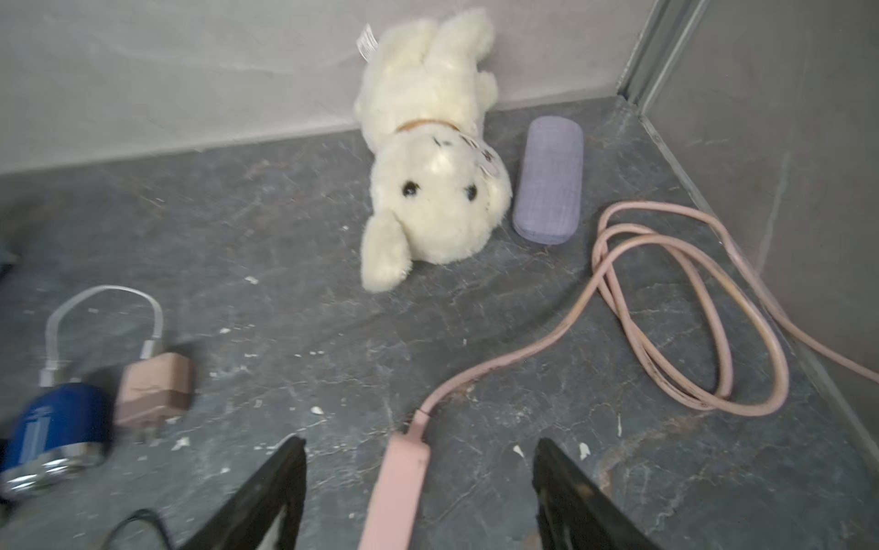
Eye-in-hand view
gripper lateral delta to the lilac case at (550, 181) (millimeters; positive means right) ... +124
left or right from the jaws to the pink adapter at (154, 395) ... left
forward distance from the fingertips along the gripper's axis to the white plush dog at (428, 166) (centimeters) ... 20
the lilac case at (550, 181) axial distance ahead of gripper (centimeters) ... 25
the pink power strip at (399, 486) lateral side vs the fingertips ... left
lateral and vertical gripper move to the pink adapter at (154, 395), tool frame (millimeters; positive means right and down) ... -216, +102
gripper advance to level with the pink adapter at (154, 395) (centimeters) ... 12
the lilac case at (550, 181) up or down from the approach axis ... up
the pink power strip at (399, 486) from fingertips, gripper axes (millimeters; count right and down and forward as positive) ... -16, +109, +55
